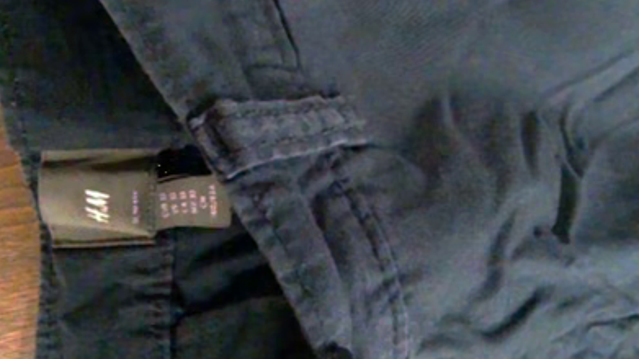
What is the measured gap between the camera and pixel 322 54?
0.17 metres

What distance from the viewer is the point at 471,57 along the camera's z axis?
0.18 meters

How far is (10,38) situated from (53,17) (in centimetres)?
1.2

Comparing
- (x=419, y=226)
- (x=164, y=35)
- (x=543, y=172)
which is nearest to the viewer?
(x=164, y=35)

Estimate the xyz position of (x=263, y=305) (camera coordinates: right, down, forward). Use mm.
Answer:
(-16, 37, 156)

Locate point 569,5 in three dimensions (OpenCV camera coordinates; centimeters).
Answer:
(9.2, -6.4, 19.4)

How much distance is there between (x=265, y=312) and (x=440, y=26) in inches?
4.34

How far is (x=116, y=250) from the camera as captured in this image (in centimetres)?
15.3

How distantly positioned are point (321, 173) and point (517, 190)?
0.08 m

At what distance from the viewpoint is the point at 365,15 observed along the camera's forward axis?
6.73 inches

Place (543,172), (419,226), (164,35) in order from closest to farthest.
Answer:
(164,35) < (419,226) < (543,172)

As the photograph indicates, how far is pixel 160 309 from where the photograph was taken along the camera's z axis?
6.07 inches

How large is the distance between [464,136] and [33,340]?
0.494 ft

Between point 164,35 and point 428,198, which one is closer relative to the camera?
point 164,35

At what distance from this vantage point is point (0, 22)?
0.14m

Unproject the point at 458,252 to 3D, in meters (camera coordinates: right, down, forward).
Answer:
(0.044, 0.023, 0.167)

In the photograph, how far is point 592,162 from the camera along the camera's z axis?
198 mm

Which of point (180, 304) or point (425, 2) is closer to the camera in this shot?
point (180, 304)

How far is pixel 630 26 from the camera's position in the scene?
0.669ft

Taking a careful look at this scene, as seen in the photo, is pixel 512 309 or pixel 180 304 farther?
pixel 512 309

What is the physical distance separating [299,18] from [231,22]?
2.2 cm

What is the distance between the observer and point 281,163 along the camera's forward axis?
14.0cm

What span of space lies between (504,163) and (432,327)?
2.46 inches
